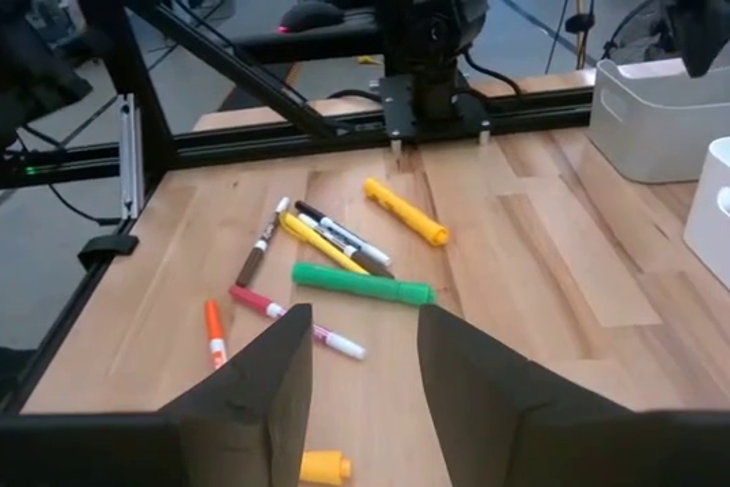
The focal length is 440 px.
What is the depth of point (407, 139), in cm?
53.5
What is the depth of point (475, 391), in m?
0.075
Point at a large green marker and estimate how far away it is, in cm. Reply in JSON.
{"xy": [362, 284], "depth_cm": 36.0}
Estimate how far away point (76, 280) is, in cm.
43.8
